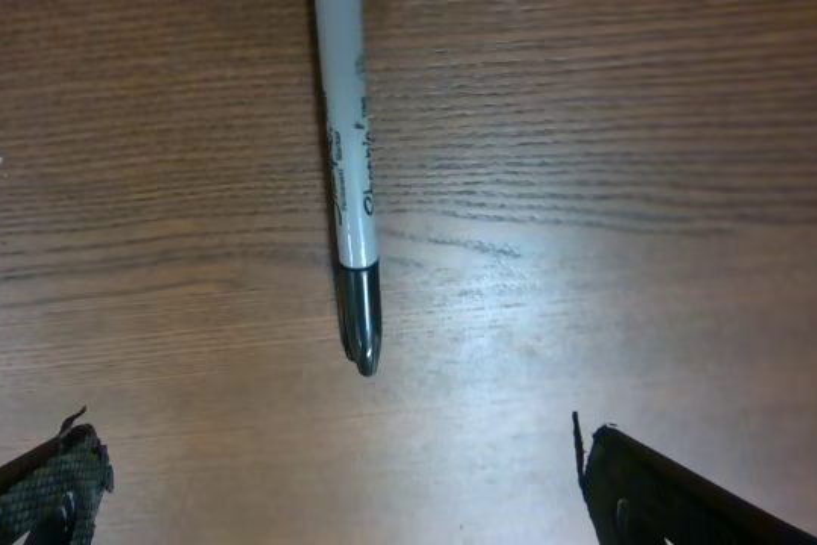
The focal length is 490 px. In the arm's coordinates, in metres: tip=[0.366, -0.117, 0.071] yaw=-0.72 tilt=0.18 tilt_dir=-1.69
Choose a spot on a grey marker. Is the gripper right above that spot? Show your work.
Grey marker: pixel (353, 302)
Where the gripper would land: (323, 244)
Gap right in the picture ≈ 0.009 m
Gap up in the picture ≈ -0.016 m
Picture right, in the arm's axes = (cos(yaw), sin(yaw)) = (cos(-0.72), sin(-0.72)) = (0.752, -0.659)
Picture up, in the arm's axes = (-sin(yaw), cos(yaw)) = (0.659, 0.752)
Move = gap right * picture right + gap up * picture up = 0.009 * (0.752, -0.659) + (-0.016) * (0.659, 0.752) = (-0.004, -0.018) m
Goal = tip + move = (0.366, -0.117) + (-0.004, -0.018) = (0.362, -0.135) m
Length of the move = sqrt((-0.004)^2 + (-0.018)^2) = 0.018 m
Lined up (within 0.02 m)? 0.018 < 0.02, so yes
